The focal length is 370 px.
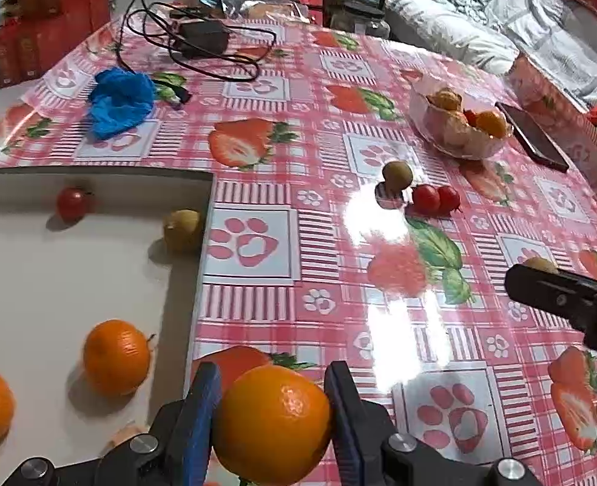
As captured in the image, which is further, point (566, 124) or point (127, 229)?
point (566, 124)

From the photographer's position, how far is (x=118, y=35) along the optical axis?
0.49m

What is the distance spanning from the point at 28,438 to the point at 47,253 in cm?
12.6

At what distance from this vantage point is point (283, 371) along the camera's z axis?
102 mm

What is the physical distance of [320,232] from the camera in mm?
264

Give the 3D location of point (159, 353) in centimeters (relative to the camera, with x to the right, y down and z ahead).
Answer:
(-7.4, 5.8, 18.3)

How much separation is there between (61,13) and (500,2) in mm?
2750

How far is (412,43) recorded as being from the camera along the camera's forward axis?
189.4 centimetres

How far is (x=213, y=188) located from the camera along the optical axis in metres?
0.23

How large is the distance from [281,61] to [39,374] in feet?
1.58

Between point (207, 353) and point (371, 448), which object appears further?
point (207, 353)

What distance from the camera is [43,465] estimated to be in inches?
2.30

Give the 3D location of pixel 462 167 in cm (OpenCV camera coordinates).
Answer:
(17.7, -8.4, 37.0)

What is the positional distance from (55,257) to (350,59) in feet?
1.65

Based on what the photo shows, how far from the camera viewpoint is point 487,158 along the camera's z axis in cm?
39.7

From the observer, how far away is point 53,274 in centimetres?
20.2

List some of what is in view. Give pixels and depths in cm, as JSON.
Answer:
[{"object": "white tray", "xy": [37, 278], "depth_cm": 19.7}, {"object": "tabletop", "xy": [462, 362], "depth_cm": 21.2}, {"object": "small brown-green fruit", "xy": [397, 176], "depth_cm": 30.3}]

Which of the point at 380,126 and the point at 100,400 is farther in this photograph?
the point at 380,126
